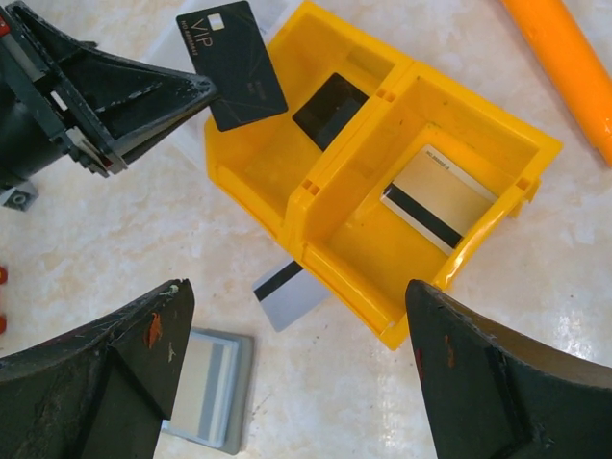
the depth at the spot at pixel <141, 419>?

4.2 inches

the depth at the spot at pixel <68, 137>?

9.0 inches

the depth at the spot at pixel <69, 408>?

2.9 inches

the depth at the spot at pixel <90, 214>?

20.0 inches

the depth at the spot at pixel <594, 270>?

12.1 inches

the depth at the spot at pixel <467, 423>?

3.7 inches

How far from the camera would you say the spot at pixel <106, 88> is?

10.2 inches

